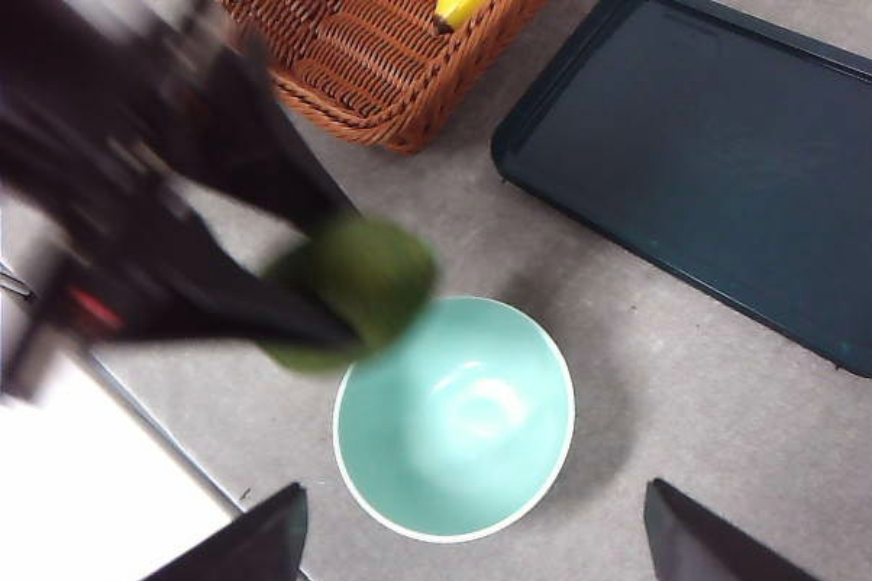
Q: To the gripper's fingertips, which is closer: the dark tray at 742,151 or the teal bowl at 455,420?
A: The teal bowl
Q: which direction should the gripper slide sideways so it gets closer to the wicker basket at 365,68?
A: Left
Q: Image-space vertical direction needed to move the wicker basket at 365,68 onto the teal bowl at 455,420: up or down?
A: Down
Q: Would the gripper fingertips overshoot the wicker basket at 365,68 given a forward move of 19 centimeters?
A: No
